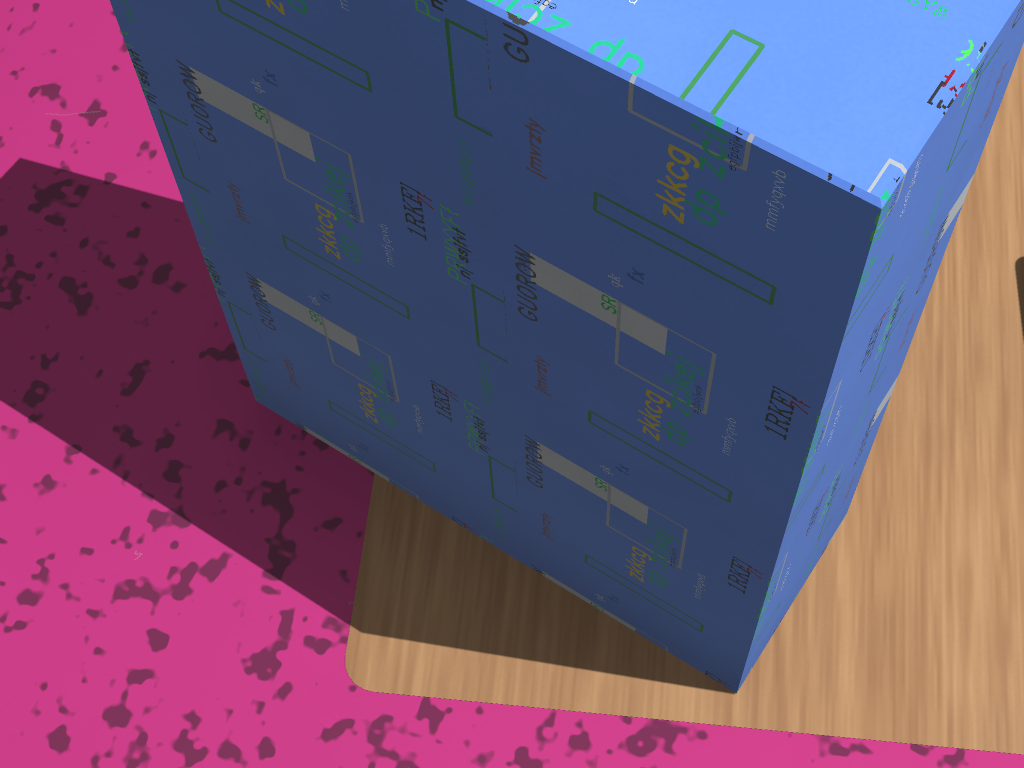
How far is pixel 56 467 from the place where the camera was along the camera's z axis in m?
0.433

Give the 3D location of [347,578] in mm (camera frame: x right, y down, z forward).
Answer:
(-41, 49, 416)

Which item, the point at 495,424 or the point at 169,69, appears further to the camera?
the point at 495,424

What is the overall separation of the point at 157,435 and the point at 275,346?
0.059 metres

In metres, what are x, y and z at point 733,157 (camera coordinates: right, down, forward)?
(0.030, -0.030, 0.224)

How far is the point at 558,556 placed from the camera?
395mm

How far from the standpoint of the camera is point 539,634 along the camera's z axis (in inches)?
16.05

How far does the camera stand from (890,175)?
21.5cm

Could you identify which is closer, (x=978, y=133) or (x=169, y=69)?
(x=978, y=133)

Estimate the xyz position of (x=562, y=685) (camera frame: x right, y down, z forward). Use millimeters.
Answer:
(12, 73, 401)

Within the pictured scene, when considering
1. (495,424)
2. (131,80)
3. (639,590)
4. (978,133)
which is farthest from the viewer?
(131,80)

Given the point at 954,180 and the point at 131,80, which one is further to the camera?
the point at 131,80

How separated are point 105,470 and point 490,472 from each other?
11.4 cm

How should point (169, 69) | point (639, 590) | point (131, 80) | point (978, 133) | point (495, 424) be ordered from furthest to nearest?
point (131, 80) → point (639, 590) → point (495, 424) → point (169, 69) → point (978, 133)

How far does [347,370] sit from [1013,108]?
0.218m

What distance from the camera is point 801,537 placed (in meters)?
0.343

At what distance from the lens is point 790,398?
26.8 centimetres

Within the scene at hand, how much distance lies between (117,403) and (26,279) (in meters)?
0.049

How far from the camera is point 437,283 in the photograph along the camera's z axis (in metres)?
0.313

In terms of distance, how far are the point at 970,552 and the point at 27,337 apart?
0.832ft

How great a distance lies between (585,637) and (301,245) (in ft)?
0.423

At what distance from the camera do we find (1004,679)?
0.399m

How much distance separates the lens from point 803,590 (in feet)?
1.348
